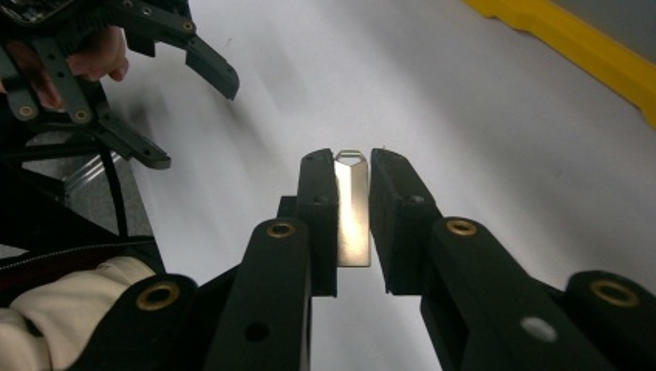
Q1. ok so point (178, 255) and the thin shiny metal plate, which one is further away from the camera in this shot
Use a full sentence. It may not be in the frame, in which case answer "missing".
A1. Depth comparison of point (178, 255) and the thin shiny metal plate: the farther is point (178, 255).

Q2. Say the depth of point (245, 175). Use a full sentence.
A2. In camera coordinates, point (245, 175) has a depth of 9.9 inches.

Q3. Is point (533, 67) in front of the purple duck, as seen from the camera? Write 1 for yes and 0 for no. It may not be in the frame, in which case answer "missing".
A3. missing

